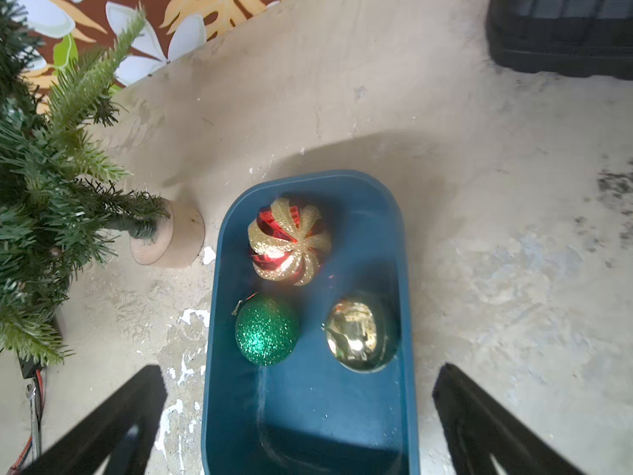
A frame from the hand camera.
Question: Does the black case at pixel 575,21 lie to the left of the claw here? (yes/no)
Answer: no

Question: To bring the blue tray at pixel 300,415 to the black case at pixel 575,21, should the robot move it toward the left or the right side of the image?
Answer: right

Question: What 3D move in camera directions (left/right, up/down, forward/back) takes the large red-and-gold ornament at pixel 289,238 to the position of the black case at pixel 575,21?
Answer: right by 189mm / up by 135mm / back by 41mm

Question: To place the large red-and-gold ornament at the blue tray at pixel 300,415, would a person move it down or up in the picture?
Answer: down

